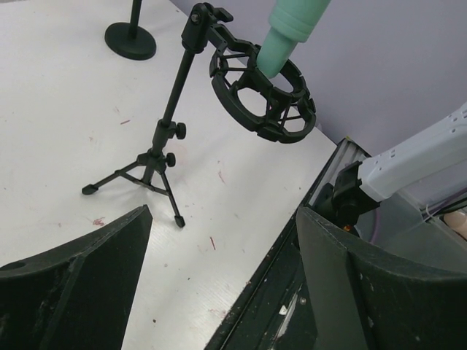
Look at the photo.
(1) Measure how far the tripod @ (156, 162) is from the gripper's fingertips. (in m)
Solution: 0.279
